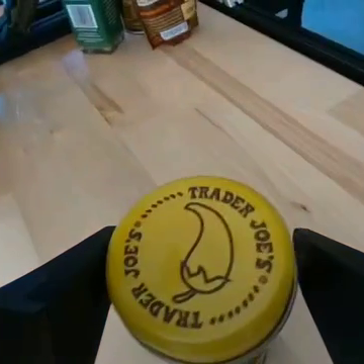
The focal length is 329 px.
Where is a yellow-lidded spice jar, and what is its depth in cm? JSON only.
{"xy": [200, 267], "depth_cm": 7.8}
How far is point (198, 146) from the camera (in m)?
0.251
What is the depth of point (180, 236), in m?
0.083
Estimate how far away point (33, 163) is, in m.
0.269
